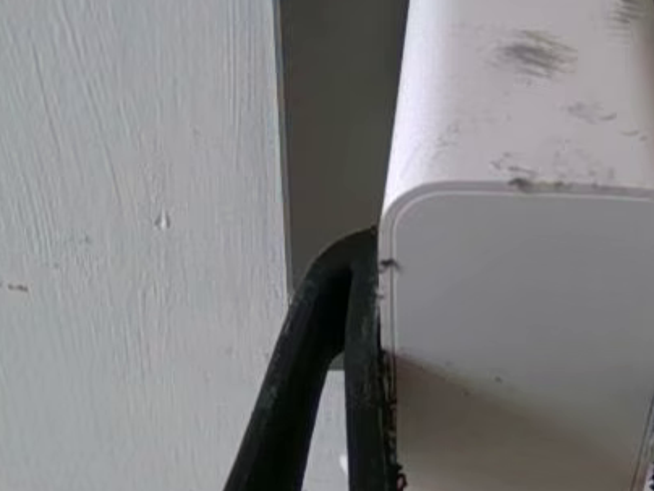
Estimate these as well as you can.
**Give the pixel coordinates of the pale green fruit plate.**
The camera can't see the pale green fruit plate from here.

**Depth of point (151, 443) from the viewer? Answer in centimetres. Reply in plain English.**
The distance between the lens and point (151, 443) is 20.3 centimeters.

